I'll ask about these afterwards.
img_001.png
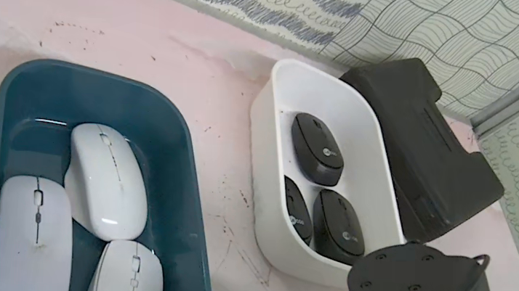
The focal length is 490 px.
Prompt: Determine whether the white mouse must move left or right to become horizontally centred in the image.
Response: Right

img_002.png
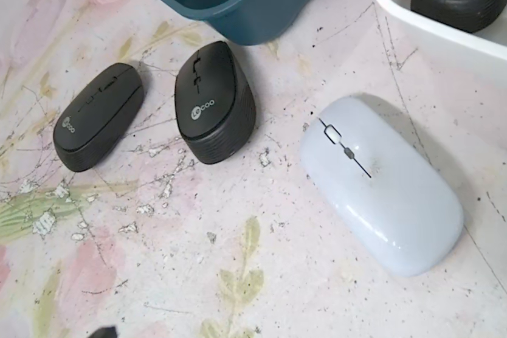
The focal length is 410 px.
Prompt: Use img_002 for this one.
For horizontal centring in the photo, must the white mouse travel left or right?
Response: Left

